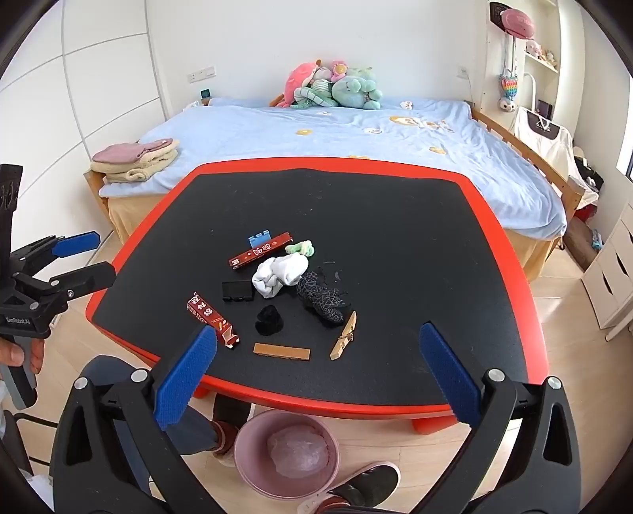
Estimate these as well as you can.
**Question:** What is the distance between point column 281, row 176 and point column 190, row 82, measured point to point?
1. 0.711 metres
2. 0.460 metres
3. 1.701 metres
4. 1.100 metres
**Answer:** 3

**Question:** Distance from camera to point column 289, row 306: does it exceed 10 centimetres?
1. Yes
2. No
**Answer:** 1

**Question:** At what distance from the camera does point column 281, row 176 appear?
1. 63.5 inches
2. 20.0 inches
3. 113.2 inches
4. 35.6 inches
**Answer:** 2

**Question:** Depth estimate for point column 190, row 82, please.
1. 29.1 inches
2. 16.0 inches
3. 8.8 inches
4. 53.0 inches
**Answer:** 4

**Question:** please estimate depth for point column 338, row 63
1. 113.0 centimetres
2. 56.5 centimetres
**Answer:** 1

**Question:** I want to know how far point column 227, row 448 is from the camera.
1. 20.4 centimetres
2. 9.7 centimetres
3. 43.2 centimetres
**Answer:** 3

